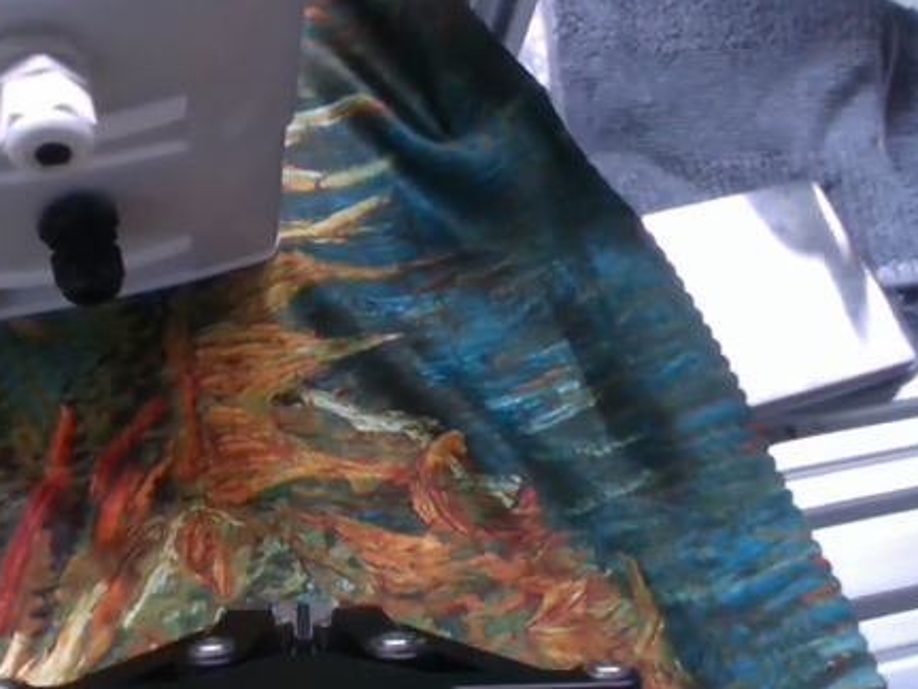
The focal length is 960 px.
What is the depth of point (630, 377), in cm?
42.3
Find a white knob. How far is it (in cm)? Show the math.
Position in the image: (47, 115)
Edges: (46, 56), (46, 173)
Size in the image = 173 - 56 = 117 px
Real size: about 3.3 cm
Distance = focal length * real size / size in the image = 960 * 3.3 / 117 = 27.1 cm
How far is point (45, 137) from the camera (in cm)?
26.9
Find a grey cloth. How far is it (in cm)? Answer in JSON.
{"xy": [742, 86], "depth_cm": 48.2}
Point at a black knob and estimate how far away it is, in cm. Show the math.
Position in the image: (81, 217)
Edges: (74, 192), (88, 304)
Size in the image = sqrt((88 - 74)^2 + (304 - 192)^2) = 113 px
Real size: about 4.1 cm
Distance = focal length * real size / size in the image = 960 * 4.1 / 113 = 34.8 cm
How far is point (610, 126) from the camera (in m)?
0.480
